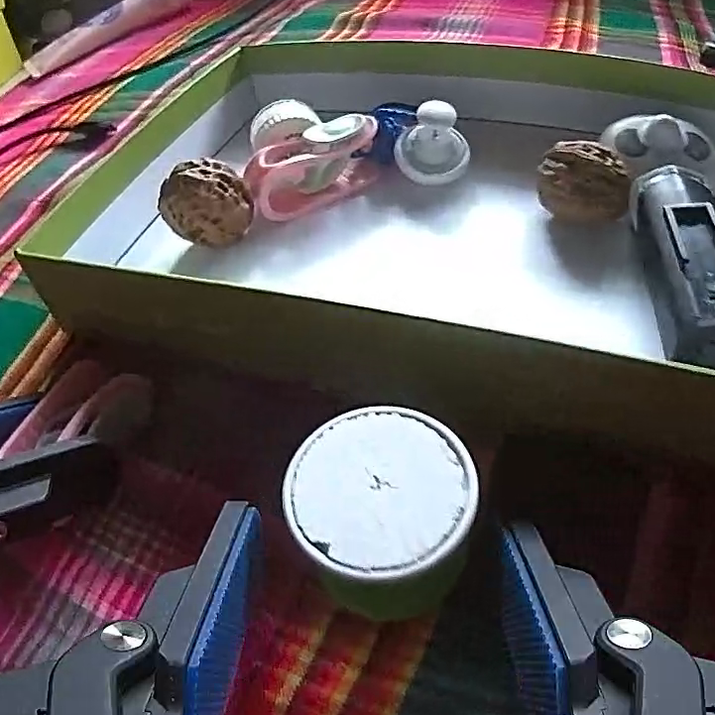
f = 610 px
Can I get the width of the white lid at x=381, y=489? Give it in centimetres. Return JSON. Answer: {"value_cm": 3.4}
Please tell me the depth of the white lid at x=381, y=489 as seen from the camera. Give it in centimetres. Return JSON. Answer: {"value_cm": 10.4}
